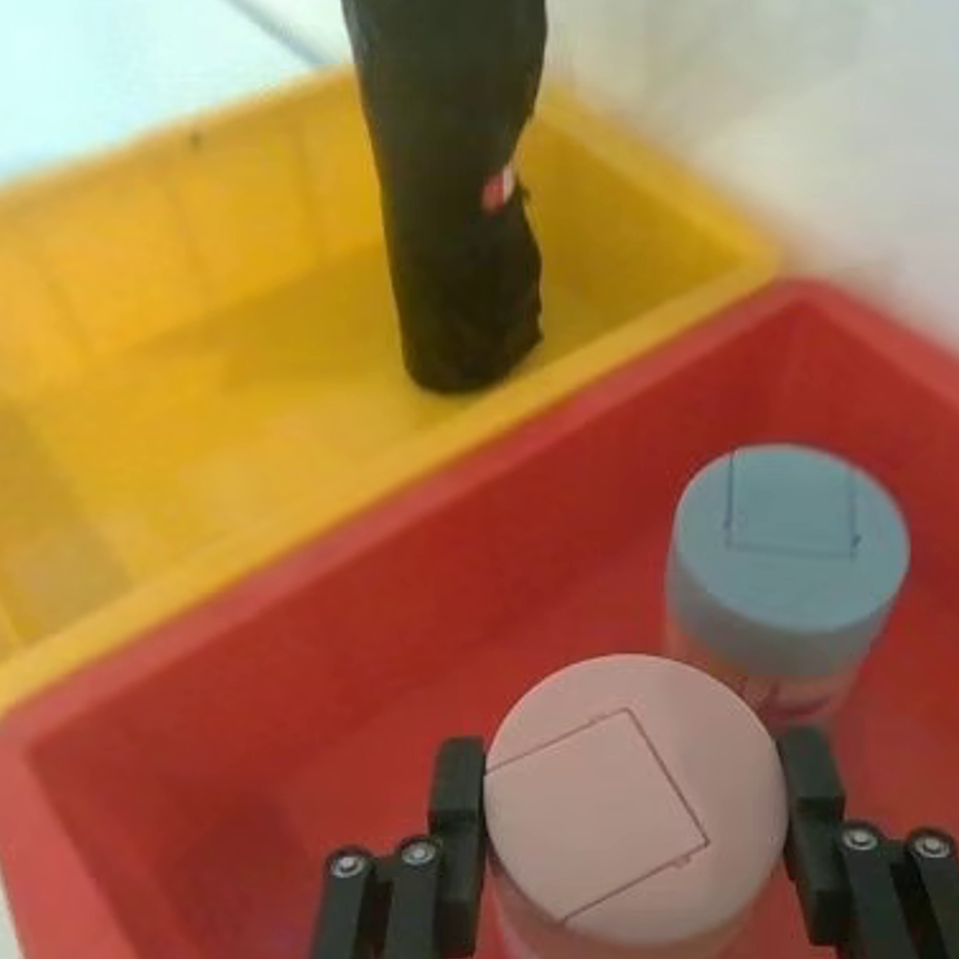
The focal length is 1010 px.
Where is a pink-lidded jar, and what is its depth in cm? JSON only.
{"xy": [614, 899], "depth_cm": 15.3}
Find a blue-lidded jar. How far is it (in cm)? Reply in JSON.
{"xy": [792, 538], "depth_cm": 21.0}
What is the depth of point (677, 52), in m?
0.307
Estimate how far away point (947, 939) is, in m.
0.132
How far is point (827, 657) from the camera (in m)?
0.207
